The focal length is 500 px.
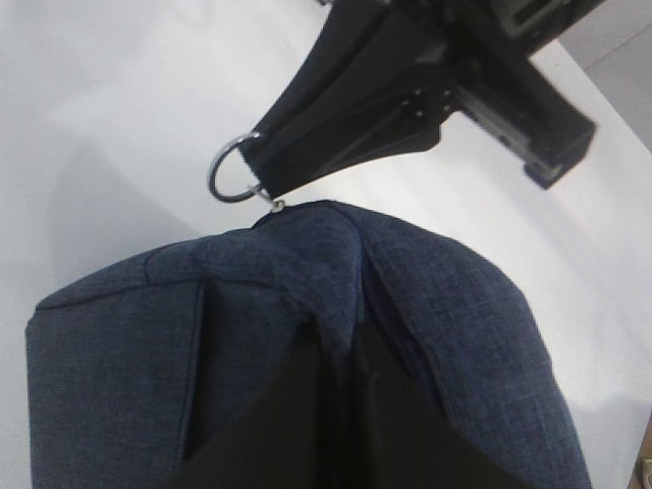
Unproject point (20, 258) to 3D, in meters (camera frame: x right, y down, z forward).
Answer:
(-0.179, 0.016, 0.293)

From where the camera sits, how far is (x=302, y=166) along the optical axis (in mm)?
204

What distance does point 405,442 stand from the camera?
71mm

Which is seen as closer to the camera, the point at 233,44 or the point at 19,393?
the point at 19,393

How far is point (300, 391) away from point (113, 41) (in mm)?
351

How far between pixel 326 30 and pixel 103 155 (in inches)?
7.97

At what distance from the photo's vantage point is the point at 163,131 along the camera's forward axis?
1.164 feet

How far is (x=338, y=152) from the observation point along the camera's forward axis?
8.10 inches

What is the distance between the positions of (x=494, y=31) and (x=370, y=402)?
13.8 centimetres

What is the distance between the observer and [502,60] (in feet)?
0.553

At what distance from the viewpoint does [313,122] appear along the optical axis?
0.622 feet

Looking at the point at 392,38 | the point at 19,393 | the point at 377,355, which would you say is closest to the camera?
the point at 377,355

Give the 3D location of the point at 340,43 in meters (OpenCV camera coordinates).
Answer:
(0.004, -0.071, 0.191)

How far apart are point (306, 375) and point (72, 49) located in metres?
0.340

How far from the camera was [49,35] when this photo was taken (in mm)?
340

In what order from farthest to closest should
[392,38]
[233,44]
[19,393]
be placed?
[233,44] → [19,393] → [392,38]

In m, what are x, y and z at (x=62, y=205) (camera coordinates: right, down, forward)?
(-0.165, -0.015, 0.311)

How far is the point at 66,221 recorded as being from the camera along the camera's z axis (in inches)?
12.19

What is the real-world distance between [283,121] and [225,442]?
144 mm

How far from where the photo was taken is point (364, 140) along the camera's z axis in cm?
20.8

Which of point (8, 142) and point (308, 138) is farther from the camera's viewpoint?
point (8, 142)

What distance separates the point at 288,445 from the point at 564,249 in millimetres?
513

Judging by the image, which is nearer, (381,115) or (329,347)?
(329,347)
